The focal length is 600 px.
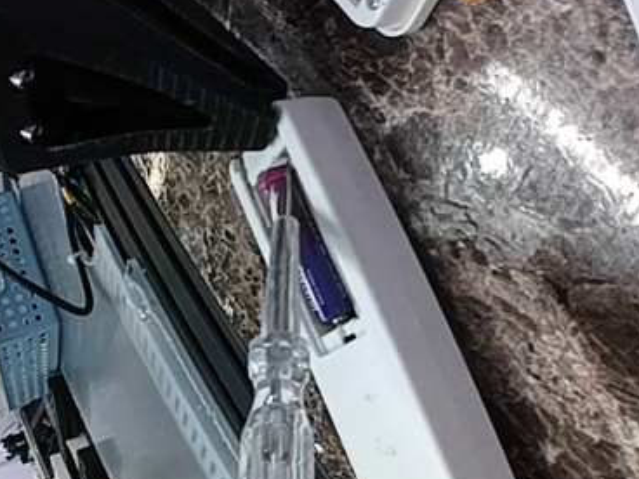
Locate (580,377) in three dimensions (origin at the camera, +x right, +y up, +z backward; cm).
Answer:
(5.4, -2.8, -11.3)

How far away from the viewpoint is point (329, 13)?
14.6cm

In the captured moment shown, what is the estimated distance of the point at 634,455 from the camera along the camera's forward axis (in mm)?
104

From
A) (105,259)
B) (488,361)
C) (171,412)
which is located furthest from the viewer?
(105,259)

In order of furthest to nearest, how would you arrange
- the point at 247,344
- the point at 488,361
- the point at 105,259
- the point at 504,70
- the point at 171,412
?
the point at 105,259 > the point at 171,412 > the point at 247,344 > the point at 488,361 > the point at 504,70

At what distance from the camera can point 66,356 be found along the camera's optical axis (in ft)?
2.08

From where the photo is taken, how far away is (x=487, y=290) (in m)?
0.13

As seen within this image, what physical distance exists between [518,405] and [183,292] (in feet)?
0.61

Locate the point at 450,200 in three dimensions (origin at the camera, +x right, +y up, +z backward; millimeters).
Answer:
(29, 9, -131)

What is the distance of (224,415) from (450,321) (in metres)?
0.17

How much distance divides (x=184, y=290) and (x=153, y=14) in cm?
16.6

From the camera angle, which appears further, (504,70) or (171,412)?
(171,412)

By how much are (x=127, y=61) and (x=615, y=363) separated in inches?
4.74

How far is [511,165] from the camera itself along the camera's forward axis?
0.12 meters

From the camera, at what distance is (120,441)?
510 millimetres

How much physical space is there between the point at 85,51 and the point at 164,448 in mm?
325

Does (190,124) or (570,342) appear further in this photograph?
(190,124)

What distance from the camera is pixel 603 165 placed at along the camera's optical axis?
9.9 centimetres

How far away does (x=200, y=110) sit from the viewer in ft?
0.45

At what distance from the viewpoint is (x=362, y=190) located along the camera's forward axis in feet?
0.46

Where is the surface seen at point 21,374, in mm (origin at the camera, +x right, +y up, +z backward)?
(-370, -171, -666)

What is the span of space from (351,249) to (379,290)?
11 millimetres

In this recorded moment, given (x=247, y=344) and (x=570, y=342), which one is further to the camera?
(x=247, y=344)
